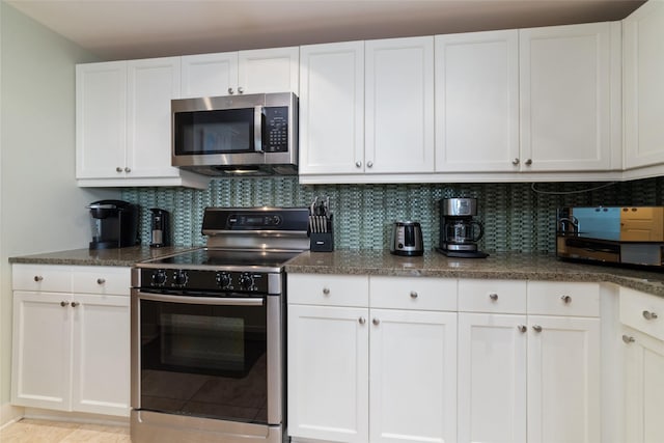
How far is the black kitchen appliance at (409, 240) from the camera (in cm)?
186.2
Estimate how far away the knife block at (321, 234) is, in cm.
202.0
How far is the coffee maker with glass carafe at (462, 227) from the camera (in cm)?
182.5
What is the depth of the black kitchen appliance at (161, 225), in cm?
230.7
